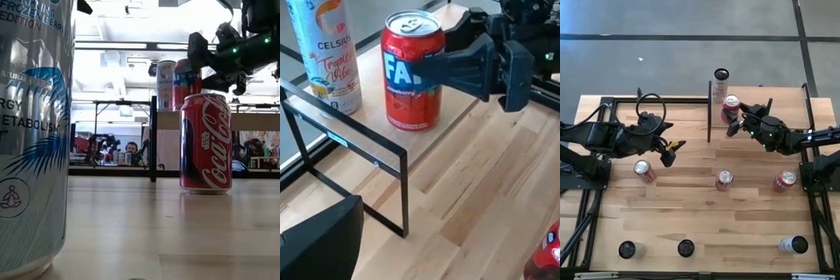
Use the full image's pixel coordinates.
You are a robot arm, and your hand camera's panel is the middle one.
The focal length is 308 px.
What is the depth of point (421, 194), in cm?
49.2
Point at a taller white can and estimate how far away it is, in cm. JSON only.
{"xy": [325, 45], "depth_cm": 30.5}
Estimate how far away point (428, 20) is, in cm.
30.2
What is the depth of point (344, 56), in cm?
32.5
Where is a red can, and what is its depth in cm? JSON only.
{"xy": [405, 97], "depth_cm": 31.7}
